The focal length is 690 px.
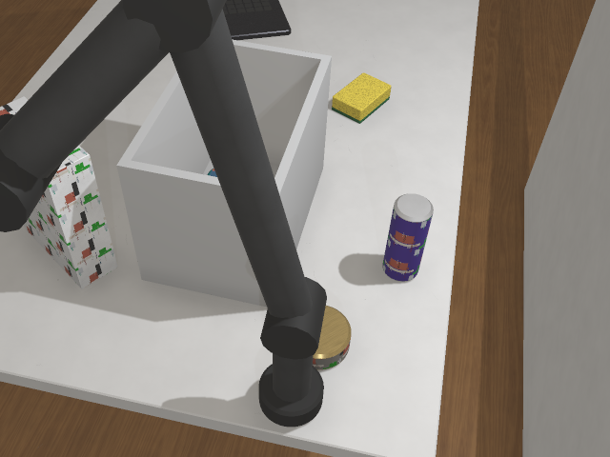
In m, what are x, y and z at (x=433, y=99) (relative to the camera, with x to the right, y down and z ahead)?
(0.242, -0.243, 1.304)

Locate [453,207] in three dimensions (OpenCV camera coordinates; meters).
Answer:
(0.238, -0.034, 1.111)

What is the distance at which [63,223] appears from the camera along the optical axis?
875 millimetres

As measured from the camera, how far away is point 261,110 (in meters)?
1.087

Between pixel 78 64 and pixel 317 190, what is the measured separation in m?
0.675

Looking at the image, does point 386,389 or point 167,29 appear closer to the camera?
point 167,29

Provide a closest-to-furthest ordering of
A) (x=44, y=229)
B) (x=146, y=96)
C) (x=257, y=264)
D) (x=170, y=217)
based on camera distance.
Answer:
(x=257, y=264), (x=170, y=217), (x=44, y=229), (x=146, y=96)

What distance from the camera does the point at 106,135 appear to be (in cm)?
119.8

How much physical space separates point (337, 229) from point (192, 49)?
62.1cm

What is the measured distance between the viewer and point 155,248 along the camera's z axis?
927mm

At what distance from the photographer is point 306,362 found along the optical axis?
77.3 centimetres

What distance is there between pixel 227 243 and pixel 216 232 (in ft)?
0.068

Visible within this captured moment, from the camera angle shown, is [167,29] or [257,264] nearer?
[167,29]

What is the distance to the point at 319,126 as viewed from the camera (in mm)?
1020

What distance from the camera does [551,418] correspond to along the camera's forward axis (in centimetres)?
132.6

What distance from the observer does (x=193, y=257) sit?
36.26 inches

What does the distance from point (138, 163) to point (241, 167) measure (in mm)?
308
